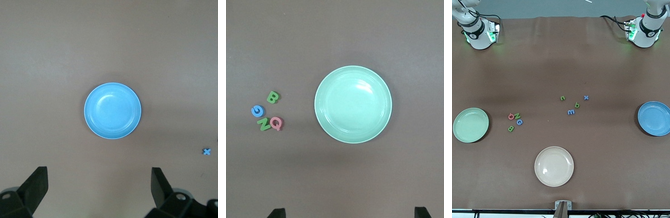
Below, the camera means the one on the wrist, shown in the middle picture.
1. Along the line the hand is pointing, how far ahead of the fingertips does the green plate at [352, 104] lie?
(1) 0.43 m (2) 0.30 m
(1)
